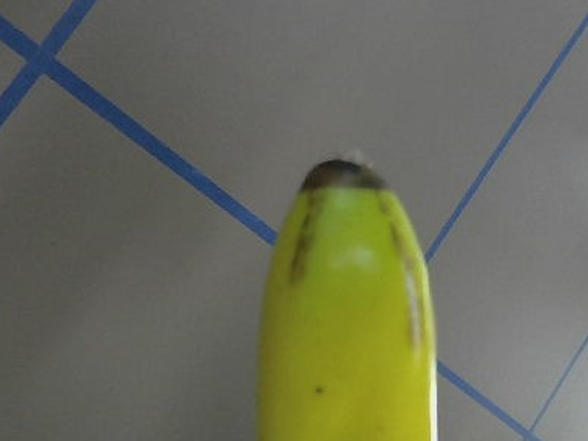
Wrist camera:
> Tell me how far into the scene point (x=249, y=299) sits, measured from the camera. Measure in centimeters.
52.5 cm
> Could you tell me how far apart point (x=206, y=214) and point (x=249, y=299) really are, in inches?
3.4 in
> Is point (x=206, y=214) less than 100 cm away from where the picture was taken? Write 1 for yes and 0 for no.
1
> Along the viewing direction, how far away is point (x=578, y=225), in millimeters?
807 mm
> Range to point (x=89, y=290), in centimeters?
43.6 cm
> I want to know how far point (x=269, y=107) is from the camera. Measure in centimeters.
47.2 cm
